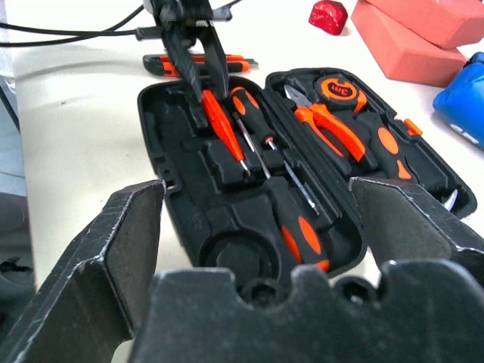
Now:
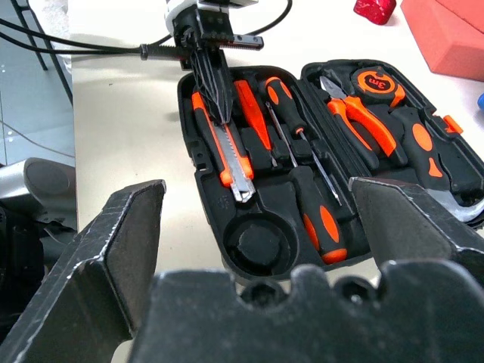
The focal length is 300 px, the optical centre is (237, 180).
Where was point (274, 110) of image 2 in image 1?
[242, 120]
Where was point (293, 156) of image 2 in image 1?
[266, 167]
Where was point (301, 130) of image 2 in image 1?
[270, 139]
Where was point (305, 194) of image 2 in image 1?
[281, 206]
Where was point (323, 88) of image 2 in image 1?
[288, 97]
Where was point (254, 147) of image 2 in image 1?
[224, 160]
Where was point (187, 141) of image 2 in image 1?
[152, 156]
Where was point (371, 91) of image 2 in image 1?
[335, 97]
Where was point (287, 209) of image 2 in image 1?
[265, 223]
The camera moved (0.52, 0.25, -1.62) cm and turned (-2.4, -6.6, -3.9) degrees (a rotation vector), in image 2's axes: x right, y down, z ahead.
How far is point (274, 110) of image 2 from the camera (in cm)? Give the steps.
Same point in image 1: (242, 120)
Lens distortion: small
Without the rotation = (242, 120) rotated by (2.4, 6.6, 3.9) degrees = (282, 108)
Disparity in x = 282 - 274 = 8 px, too small to triangulate
Depth by eye ≈ 33.0 cm
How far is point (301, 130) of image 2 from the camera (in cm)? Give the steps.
Same point in image 1: (270, 139)
Lens distortion: small
Without the rotation = (270, 139) rotated by (2.4, 6.6, 3.9) degrees = (309, 129)
Disparity in x = 309 - 301 = 8 px, too small to triangulate
Depth by eye ≈ 31.1 cm
